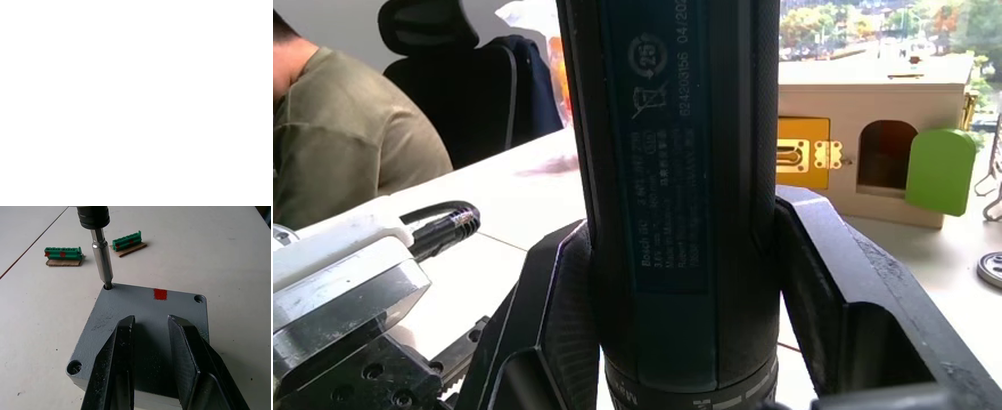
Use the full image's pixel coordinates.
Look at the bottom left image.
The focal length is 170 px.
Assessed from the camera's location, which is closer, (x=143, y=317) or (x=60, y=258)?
(x=143, y=317)

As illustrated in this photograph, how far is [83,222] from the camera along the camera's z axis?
7.6 centimetres

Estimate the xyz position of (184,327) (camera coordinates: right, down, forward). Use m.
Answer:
(0.022, 0.009, 0.076)

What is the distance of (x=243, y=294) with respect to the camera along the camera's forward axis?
0.641 ft

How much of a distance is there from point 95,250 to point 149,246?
18.2 centimetres

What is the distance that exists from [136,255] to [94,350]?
7.13 inches

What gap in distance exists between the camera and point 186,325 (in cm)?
7.8

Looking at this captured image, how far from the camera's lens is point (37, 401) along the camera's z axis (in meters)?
0.127

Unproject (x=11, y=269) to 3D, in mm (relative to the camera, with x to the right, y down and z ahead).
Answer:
(-166, -51, 221)

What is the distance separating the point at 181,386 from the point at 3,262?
0.906 ft

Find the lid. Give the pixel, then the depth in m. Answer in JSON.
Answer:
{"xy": [144, 334], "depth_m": 0.092}

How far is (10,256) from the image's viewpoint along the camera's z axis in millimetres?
239

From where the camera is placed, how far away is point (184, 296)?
0.118 meters

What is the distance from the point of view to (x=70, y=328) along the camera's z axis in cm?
16.7

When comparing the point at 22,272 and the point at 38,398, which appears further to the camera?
the point at 22,272

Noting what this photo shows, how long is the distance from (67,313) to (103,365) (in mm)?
133

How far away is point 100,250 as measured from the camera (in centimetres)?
8.9

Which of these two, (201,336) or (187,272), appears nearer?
(201,336)
